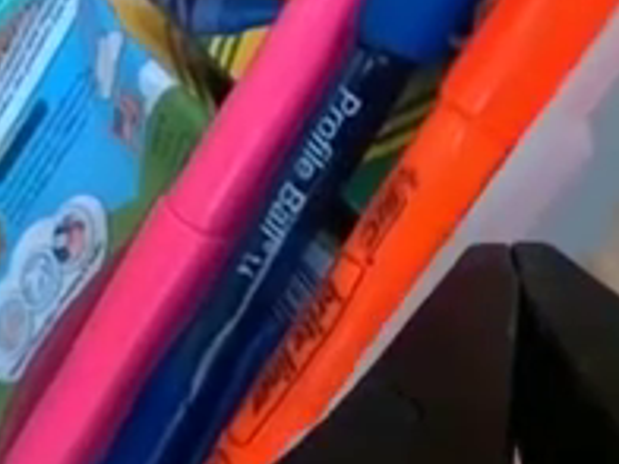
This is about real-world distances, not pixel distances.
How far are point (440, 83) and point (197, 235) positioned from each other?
35 mm

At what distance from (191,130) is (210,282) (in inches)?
0.81

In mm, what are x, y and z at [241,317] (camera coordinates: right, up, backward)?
(-8, -10, -130)

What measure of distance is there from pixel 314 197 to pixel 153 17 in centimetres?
4.5

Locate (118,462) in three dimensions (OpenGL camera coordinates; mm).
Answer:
(-24, -29, -138)

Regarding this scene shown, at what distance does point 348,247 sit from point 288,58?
0.024 m

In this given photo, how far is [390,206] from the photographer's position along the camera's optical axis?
0.385ft

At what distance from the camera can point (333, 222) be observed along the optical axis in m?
0.127

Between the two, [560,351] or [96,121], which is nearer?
[560,351]

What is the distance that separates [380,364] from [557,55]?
46 mm

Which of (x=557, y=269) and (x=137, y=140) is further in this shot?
(x=137, y=140)

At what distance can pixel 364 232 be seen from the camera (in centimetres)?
12.1

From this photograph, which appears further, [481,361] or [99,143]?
[99,143]

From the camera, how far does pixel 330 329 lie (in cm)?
12.2

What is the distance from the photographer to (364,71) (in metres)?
0.122

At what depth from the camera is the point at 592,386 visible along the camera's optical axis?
0.073m

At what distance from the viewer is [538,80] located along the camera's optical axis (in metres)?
0.107

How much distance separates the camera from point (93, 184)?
0.496 ft

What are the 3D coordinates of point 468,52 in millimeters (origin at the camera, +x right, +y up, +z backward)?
(18, 20, -112)

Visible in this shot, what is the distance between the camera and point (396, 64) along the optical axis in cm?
12.1
